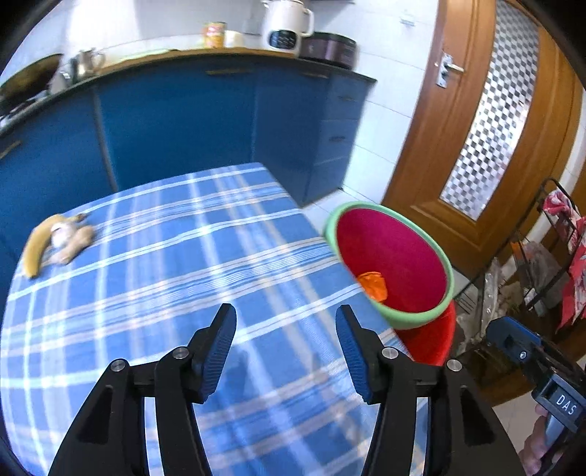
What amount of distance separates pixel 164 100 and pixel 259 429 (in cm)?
63.9

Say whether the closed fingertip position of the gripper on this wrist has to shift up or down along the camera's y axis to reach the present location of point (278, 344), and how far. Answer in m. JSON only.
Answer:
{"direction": "down", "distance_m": 0.053}

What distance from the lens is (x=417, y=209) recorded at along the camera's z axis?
1051mm

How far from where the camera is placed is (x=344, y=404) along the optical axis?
16.3 centimetres

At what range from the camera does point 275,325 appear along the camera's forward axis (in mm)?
212

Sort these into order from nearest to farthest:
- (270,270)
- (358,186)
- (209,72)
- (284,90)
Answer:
(270,270), (209,72), (284,90), (358,186)

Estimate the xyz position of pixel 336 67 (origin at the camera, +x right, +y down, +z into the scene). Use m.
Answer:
(0.201, -0.757, 0.695)

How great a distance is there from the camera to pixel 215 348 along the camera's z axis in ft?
0.28

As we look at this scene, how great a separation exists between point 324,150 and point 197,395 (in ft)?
3.77

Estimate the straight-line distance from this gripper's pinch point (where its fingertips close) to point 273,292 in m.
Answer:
0.11

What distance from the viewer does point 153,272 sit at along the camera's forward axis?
0.23m

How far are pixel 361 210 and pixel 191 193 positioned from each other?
0.31m

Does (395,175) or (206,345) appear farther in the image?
(395,175)

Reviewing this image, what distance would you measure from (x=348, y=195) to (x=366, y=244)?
1042mm

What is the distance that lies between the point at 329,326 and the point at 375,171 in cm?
125.2

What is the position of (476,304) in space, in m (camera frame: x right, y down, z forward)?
(0.884, 0.254, 0.768)

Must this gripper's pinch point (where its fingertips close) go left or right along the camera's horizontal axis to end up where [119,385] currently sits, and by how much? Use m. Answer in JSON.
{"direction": "left", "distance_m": 0.058}

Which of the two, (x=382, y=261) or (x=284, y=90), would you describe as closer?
(x=382, y=261)

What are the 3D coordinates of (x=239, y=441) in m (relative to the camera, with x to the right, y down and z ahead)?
(-0.040, 0.154, 0.131)

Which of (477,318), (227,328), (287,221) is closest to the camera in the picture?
(227,328)

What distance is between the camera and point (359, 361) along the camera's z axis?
0.257 ft

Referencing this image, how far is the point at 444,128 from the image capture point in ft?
2.42

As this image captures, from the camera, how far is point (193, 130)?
522 mm

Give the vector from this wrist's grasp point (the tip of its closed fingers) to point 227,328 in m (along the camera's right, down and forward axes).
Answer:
(-0.030, 0.004, -0.026)

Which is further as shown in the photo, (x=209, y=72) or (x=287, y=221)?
(x=209, y=72)

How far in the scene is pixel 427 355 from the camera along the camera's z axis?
293 mm

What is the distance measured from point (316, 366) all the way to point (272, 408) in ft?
0.19
